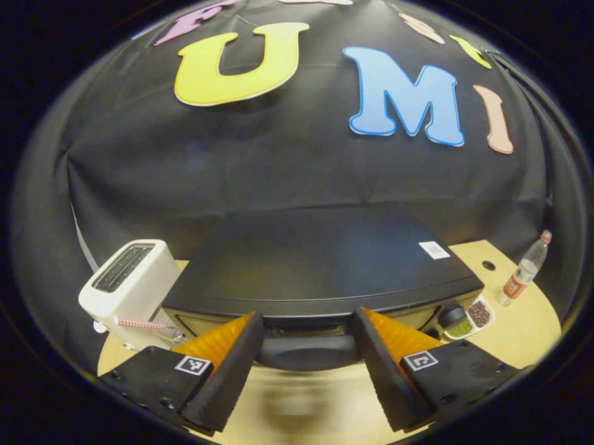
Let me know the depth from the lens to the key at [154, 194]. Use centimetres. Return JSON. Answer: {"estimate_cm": null}
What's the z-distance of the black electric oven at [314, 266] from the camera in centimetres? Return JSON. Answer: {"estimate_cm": 19.9}
